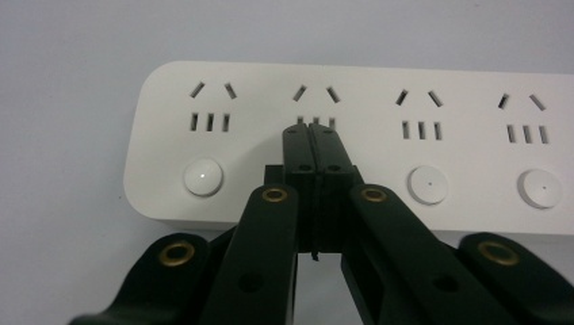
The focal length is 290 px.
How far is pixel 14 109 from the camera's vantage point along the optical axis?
154mm

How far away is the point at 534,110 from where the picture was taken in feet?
0.39

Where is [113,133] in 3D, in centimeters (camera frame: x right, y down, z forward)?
(-8.9, -1.5, 14.9)

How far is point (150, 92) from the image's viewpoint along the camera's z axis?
0.400 feet

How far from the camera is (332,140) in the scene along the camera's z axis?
0.09 meters

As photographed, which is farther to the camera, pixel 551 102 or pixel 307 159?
pixel 551 102

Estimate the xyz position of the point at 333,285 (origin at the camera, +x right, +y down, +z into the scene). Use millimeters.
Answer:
(20, 53, 127)

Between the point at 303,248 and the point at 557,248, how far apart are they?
12.8 centimetres

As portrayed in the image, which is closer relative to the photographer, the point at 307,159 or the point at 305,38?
the point at 307,159

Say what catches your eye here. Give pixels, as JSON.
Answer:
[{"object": "white power strip", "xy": [352, 145]}]

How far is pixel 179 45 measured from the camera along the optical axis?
0.543 feet

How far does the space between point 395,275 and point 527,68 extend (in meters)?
0.17

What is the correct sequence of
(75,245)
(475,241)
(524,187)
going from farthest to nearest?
(75,245) → (524,187) → (475,241)

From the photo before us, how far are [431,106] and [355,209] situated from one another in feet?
0.24

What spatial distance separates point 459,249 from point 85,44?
0.666 ft

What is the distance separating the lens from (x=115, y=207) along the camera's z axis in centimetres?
13.8

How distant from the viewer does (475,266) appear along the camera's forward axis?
0.190 feet

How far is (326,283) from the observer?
128mm
